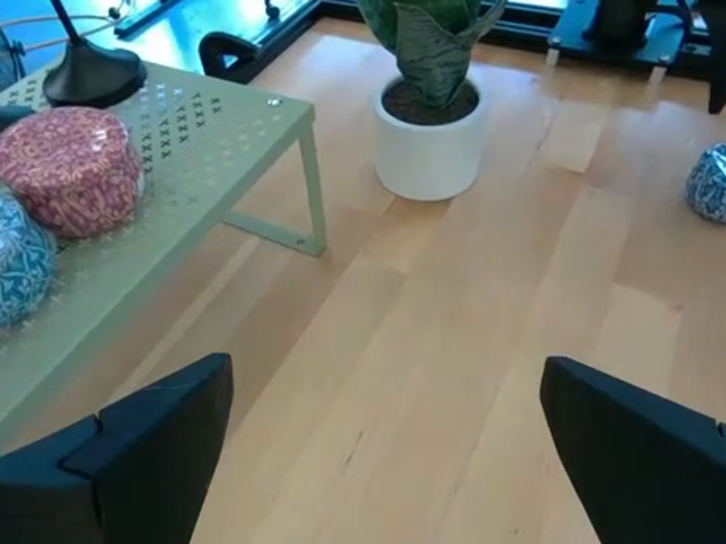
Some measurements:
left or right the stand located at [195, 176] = Left
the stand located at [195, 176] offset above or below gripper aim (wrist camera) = 2 centimetres up
